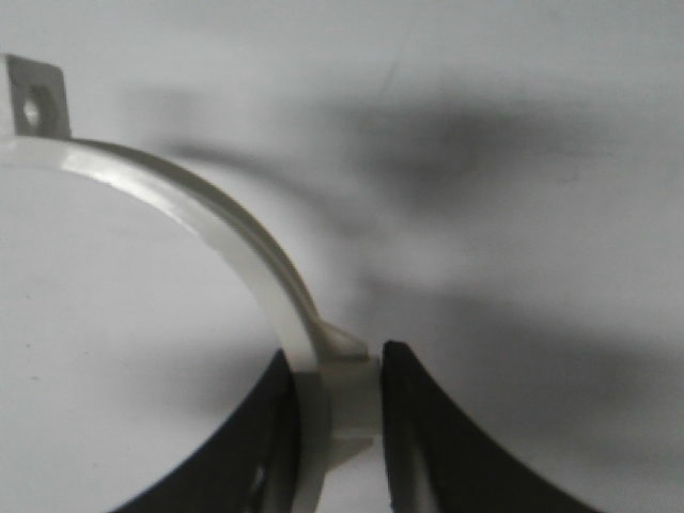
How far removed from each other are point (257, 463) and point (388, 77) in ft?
0.396

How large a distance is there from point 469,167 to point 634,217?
0.054 meters

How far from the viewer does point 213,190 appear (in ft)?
0.344

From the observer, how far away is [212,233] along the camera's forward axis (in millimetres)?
97

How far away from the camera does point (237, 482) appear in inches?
2.64

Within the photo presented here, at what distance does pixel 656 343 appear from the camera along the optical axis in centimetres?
17.2

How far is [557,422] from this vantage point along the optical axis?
0.175m

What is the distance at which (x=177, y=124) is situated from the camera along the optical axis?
159 millimetres

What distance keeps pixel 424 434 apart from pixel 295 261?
0.311 feet

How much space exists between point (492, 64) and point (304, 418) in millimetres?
122

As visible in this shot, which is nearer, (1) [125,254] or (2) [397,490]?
(2) [397,490]

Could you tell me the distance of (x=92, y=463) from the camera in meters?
0.173

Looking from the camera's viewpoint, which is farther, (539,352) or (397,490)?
(539,352)

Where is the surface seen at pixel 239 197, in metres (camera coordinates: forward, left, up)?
(0.162, 0.030, 0.014)

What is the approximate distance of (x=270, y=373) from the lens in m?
0.098

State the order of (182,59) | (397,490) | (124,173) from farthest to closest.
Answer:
(182,59) > (124,173) > (397,490)

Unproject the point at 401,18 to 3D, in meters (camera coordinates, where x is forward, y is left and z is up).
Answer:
(0.156, -0.019, 0.067)

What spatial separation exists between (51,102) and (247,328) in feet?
0.282

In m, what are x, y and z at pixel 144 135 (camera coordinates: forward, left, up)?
(0.159, 0.058, 0.033)

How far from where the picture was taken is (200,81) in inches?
6.21

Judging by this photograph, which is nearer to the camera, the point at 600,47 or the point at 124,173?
the point at 124,173

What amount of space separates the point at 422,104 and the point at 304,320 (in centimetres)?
9.0

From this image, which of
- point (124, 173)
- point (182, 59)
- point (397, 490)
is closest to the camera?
point (397, 490)
